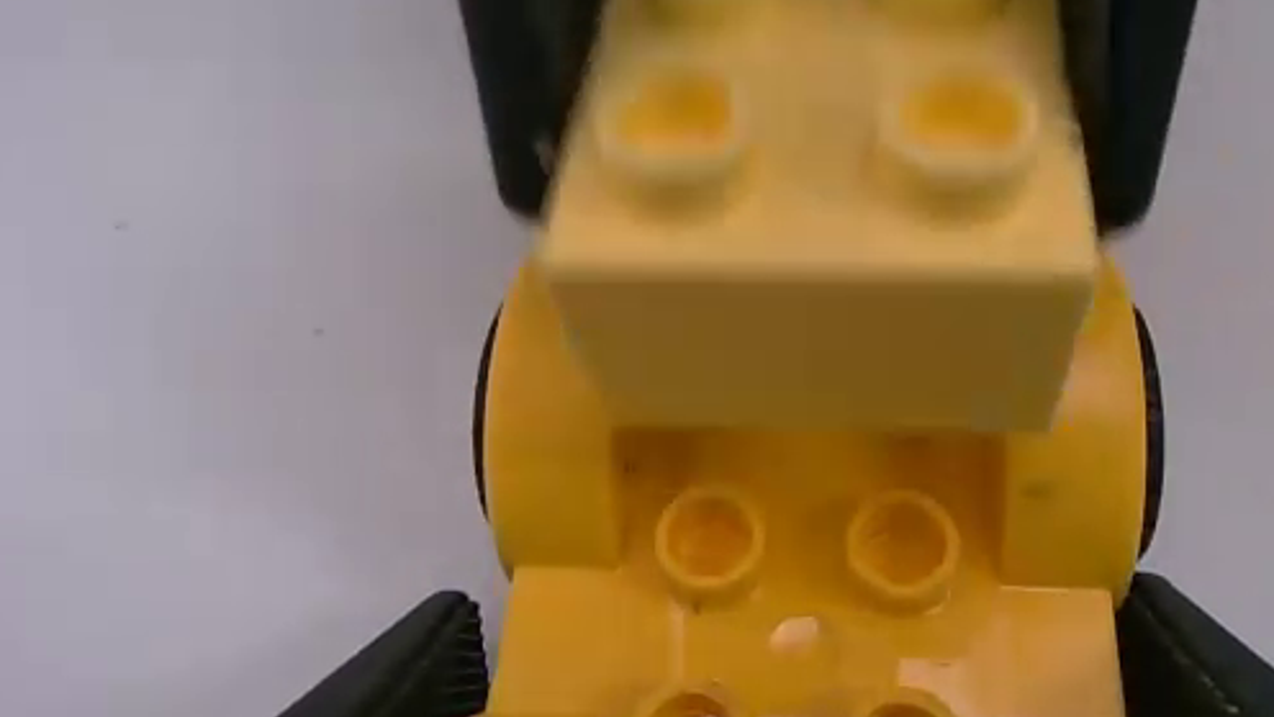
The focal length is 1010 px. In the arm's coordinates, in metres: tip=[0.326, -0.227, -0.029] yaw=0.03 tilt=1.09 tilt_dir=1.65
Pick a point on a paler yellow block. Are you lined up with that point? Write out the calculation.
Paler yellow block: at (820, 201)
Going straight down, the gripper lands at: (792, 640)
Offset right in the picture ≈ 0.007 m
Offset up in the picture ≈ 0.009 m
Picture right, in the arm's axes = (cos(yaw), sin(yaw)) = (cos(0.03), sin(0.03)) = (1.000, 0.030)
Picture up, in the arm's axes = (-sin(yaw), cos(yaw)) = (-0.030, 1.000)
Move = offset right × picture right + offset up × picture up = 0.007 × (1.000, 0.030) + 0.009 × (-0.030, 1.000) = (0.007, 0.009) m
New position = tip + move = (0.326, -0.227) + (0.007, 0.009) = (0.333, -0.218) m
Length of the move = √(0.007² + 0.009²) = 0.011 m
Lined up (within 0.02 m)? 0.011 < 0.02, so yes
